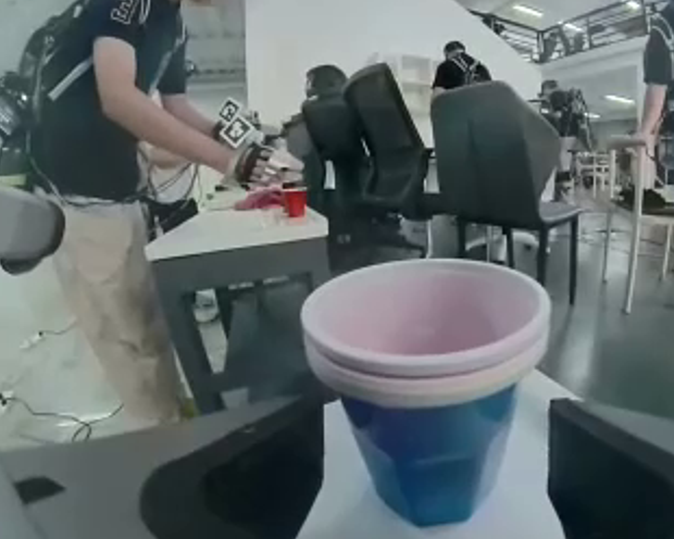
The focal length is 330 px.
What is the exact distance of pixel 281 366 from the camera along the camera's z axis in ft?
2.87

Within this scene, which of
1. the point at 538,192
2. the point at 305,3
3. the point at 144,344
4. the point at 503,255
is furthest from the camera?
the point at 305,3

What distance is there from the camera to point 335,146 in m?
1.71

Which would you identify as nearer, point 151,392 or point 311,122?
point 151,392

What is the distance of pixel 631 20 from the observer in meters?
3.16

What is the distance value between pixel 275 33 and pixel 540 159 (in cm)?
289.2

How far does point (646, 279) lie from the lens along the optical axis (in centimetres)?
115.1

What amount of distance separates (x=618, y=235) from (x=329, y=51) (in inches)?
127.86

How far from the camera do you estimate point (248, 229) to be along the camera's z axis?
2.797ft

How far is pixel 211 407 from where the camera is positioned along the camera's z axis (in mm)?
832

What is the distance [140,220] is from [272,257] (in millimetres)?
506

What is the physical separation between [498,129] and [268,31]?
9.010ft

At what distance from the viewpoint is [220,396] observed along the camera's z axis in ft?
2.76

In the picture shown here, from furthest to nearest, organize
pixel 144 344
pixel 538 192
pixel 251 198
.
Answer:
pixel 251 198, pixel 144 344, pixel 538 192

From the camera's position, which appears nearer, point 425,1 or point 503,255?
point 503,255

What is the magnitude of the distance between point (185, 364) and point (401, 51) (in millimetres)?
3806

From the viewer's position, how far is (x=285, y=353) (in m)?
0.94

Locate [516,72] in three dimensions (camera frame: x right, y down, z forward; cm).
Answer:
(246.8, -289.5, 377.7)

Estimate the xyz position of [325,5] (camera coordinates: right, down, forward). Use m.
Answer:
(-0.284, -2.742, 2.924)

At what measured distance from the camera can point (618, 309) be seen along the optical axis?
97.8 centimetres

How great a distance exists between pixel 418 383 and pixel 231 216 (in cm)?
117.7

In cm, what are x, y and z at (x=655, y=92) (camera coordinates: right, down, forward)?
(127.6, -74.2, 82.5)

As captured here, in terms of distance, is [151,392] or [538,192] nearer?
[538,192]
